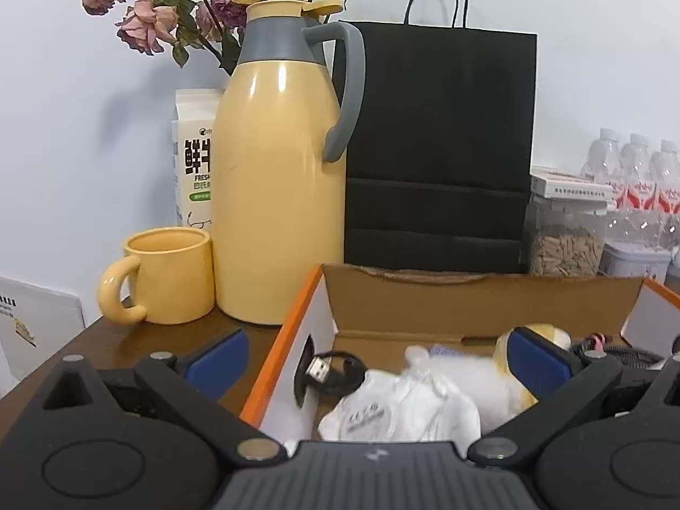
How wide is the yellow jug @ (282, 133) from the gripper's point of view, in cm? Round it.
13 centimeters
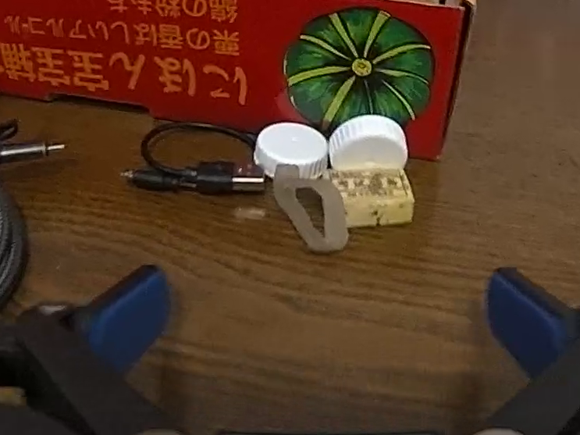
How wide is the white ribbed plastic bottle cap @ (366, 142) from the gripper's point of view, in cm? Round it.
2 centimeters
